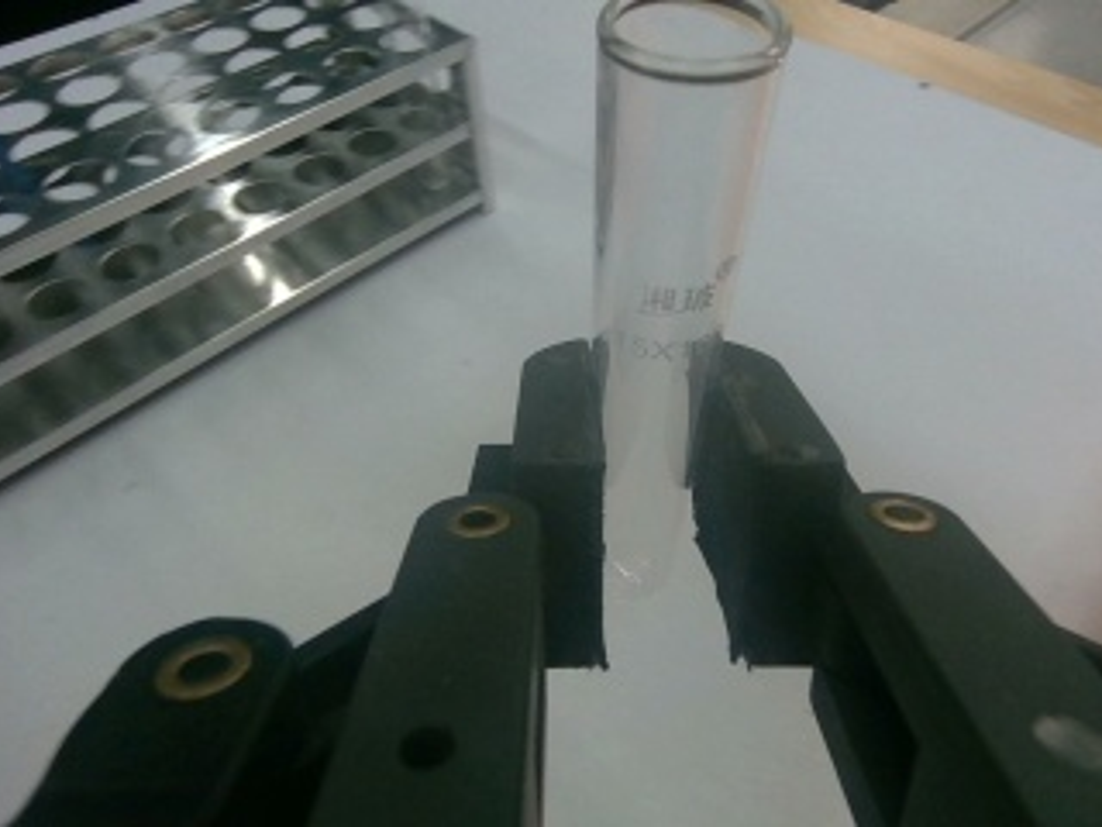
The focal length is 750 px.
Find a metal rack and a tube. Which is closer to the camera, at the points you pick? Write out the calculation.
Metal rack: pixel (15, 256), depth ≈ 19.5 cm
Tube: pixel (687, 201), depth ≈ 7.0 cm
Comparison: 7.0 < 19.5
Closer to the camera: tube
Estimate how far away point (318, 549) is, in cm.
21.8
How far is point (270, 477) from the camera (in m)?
0.234
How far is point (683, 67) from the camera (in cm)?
6.3
